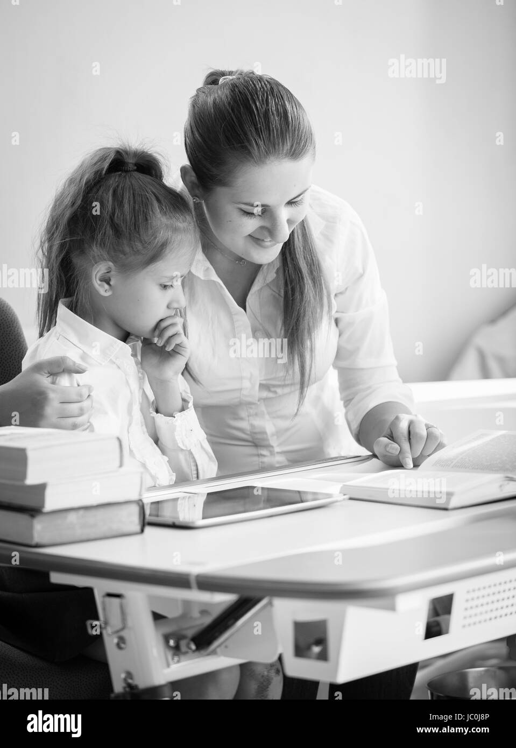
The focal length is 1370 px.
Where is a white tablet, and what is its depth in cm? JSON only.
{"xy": [234, 505], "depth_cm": 145.6}
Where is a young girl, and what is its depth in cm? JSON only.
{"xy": [127, 324], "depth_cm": 172.3}
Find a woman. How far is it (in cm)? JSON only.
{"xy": [287, 304], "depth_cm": 189.5}
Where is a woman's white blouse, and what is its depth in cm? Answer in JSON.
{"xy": [260, 352], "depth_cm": 190.9}
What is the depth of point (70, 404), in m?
1.53
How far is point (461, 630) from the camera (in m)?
1.31
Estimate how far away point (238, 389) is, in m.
1.91
